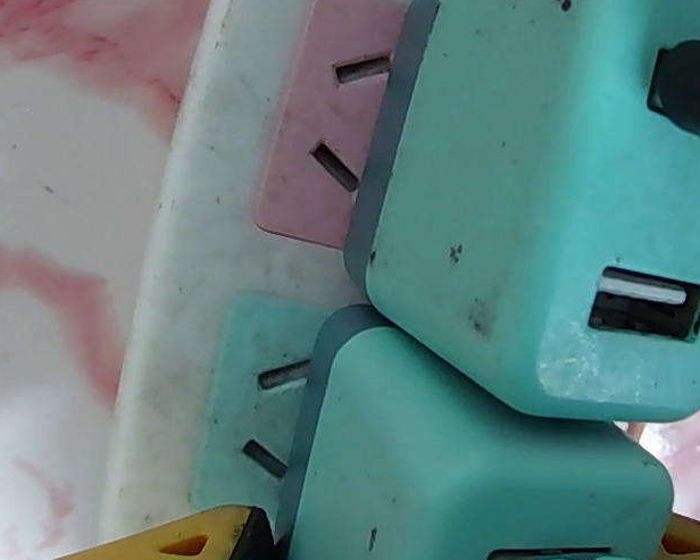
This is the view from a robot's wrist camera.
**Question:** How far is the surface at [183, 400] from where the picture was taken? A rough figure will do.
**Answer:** Approximately 4 inches

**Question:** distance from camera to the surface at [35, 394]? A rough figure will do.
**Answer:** Approximately 5 inches

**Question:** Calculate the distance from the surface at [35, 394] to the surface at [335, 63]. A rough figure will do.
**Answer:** Approximately 3 inches

